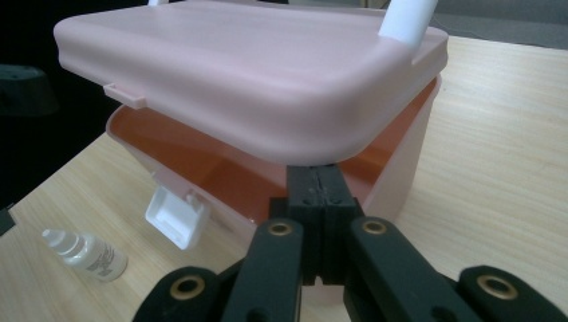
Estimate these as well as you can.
What's the distance to the white latch at column 176, row 218 from the camera position, in inches? No need to be exact.

Approx. 8 in.

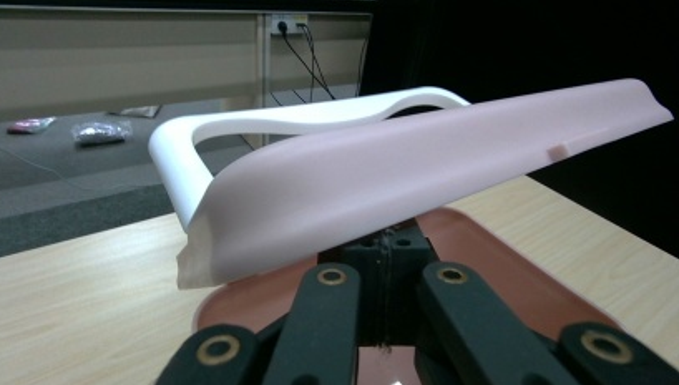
What's the distance to point column 67, row 369 from the camera position, in inches? No need to be exact.

Approx. 11 in.

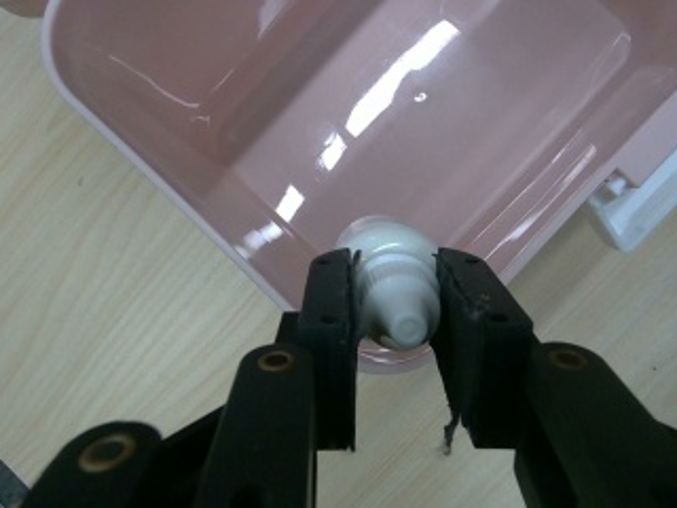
What's the distance to point column 620, row 263 from the camera position, in inches? No need to be exact.

Approx. 10 in.

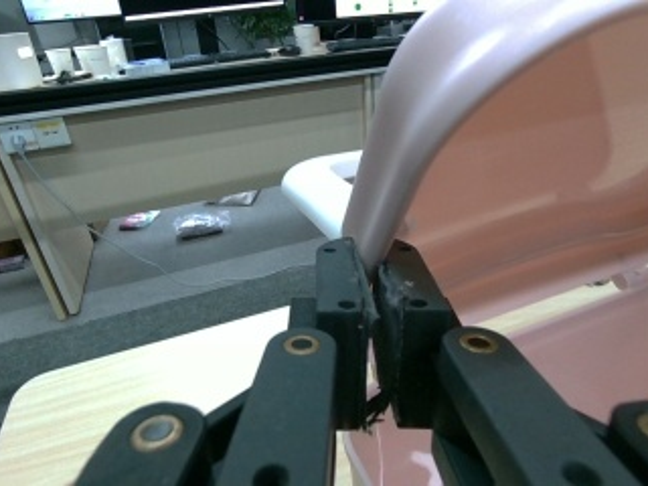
What's the distance to the lid at column 547, row 130 from the camera position, in inches? No need to be exact.

Approx. 7 in.

